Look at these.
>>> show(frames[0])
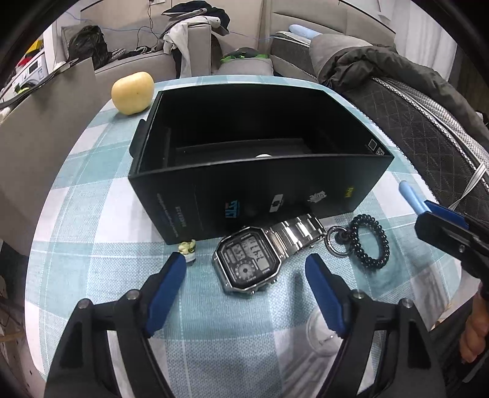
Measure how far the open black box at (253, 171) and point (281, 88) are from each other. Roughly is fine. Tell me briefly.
~13cm
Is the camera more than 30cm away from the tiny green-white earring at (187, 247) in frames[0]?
no
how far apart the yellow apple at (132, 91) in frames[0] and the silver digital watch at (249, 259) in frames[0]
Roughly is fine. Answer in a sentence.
It comes to 28cm.
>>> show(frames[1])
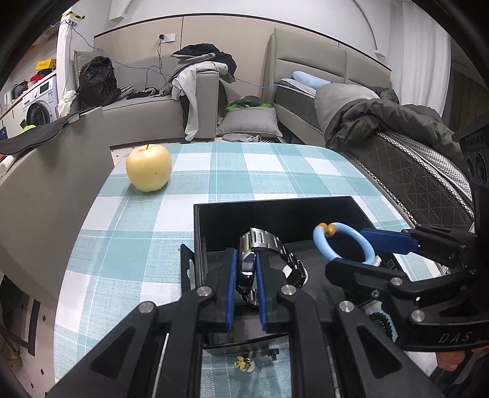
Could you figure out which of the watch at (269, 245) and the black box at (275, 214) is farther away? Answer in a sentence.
I'd go with the black box.
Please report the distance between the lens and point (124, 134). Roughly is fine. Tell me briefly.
106cm.
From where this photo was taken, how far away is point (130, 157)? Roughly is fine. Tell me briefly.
Approximately 23cm.
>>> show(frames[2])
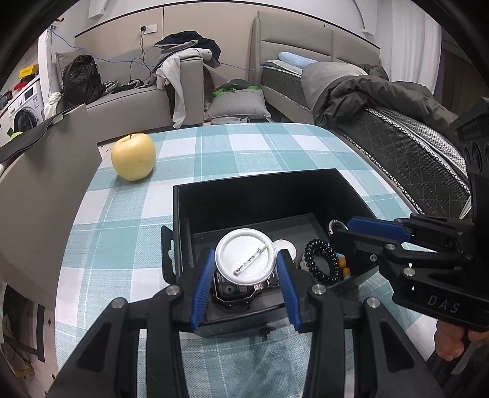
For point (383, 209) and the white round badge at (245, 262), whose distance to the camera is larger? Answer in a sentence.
Point (383, 209) is more distant.
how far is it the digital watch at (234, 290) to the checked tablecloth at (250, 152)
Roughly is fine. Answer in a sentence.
It comes to 26cm.
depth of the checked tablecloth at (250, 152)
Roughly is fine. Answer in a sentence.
The camera is 34cm from the checked tablecloth at (250, 152).
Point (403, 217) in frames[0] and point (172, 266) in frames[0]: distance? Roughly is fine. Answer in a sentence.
I get 24cm.
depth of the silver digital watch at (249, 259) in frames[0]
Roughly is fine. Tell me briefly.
Around 11cm.
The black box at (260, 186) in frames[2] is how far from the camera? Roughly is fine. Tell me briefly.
Depth: 18cm.
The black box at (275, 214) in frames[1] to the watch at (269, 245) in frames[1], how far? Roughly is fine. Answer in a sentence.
That's roughly 7cm.
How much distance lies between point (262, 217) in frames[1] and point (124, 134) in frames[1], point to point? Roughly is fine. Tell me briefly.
Straight line: 134cm.
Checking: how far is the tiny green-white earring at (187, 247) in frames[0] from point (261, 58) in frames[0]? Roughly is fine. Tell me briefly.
~164cm
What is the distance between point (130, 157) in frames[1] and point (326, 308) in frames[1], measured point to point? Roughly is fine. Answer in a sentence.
It comes to 29cm.
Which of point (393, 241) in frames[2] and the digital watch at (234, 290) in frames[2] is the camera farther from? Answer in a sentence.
The farther one is the digital watch at (234, 290) in frames[2].
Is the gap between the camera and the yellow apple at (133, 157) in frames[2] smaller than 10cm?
no
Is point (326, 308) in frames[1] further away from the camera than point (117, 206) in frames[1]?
no
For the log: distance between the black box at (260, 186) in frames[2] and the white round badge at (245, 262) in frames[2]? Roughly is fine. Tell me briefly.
About 8cm, straight-line.
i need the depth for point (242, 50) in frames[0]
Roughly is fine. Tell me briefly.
117cm from the camera.
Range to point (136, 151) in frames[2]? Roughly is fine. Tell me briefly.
Maybe 23cm.
